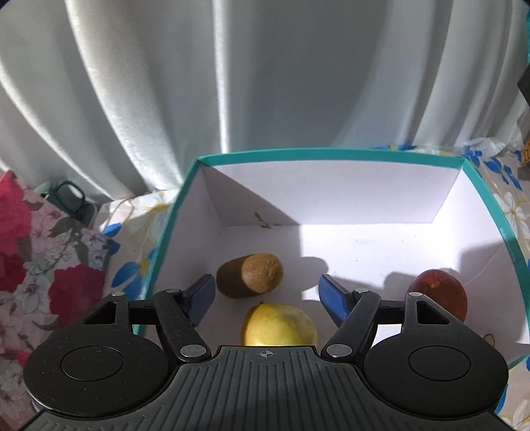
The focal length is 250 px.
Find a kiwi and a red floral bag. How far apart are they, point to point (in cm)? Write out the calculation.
Kiwi: at (249, 276), depth ≈ 21.5 cm
Red floral bag: at (56, 241), depth ≈ 22.2 cm
Gap across the image ≈ 24.2 cm
Depth gap = 22.2 − 21.5 = 0.7 cm
Straight-line distance = √(gap across the image² + depth gap²) = √(24.2² + 0.7²) = 24.2 cm
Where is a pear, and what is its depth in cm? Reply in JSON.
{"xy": [269, 324], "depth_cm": 17.3}
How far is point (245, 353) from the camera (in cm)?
6.2
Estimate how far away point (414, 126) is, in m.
0.36
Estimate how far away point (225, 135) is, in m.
0.30
